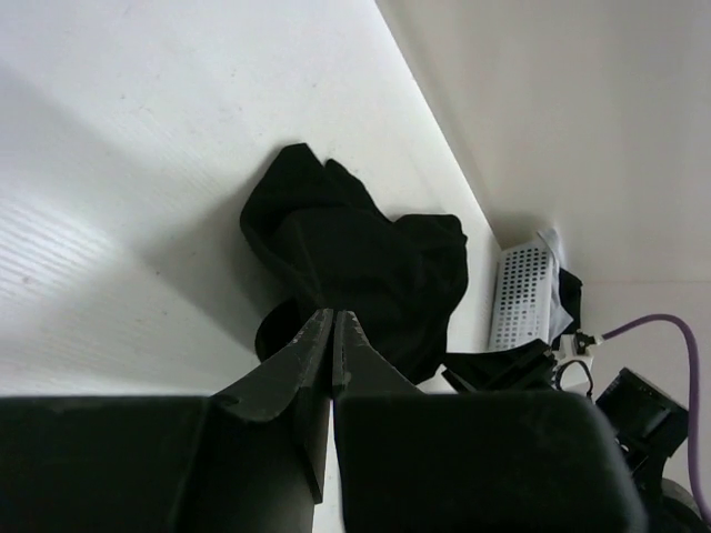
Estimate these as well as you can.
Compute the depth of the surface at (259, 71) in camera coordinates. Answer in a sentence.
The camera sees the surface at (259, 71) at a depth of 33.0 cm.

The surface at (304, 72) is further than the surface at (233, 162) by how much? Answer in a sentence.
The offset in depth of the surface at (304, 72) relative to the surface at (233, 162) is 6.8 cm.

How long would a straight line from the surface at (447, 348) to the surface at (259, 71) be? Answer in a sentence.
From the surface at (447, 348) to the surface at (259, 71) it is 44.6 cm.

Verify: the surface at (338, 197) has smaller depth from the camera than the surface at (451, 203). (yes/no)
Yes

